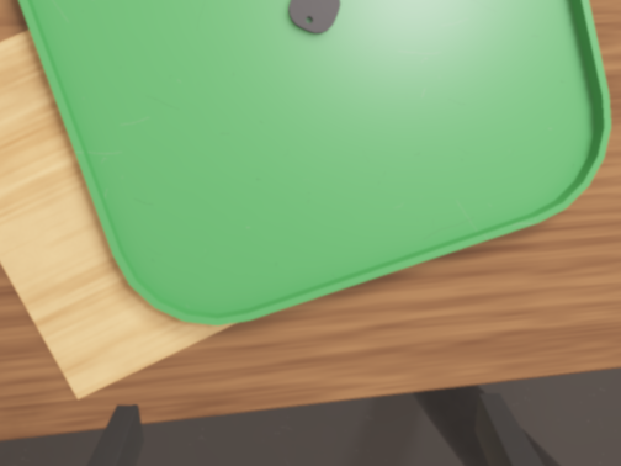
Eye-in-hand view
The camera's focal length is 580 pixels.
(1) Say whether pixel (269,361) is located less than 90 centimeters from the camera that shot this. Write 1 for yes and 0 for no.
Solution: 1
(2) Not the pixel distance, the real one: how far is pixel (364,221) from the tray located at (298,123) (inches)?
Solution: Between pixel (364,221) and the tray located at (298,123), the distance is 2.8 inches.
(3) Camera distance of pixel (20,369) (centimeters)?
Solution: In camera coordinates, pixel (20,369) has a depth of 34.4 centimeters.
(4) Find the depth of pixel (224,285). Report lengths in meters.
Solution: In camera coordinates, pixel (224,285) has a depth of 0.349 meters.
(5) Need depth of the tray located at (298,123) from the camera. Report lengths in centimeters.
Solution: From where the picture was taken, the tray located at (298,123) is about 34.0 centimeters away.
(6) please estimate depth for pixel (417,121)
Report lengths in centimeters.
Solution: Seen from the camera, pixel (417,121) lies at a depth of 35.1 centimeters.
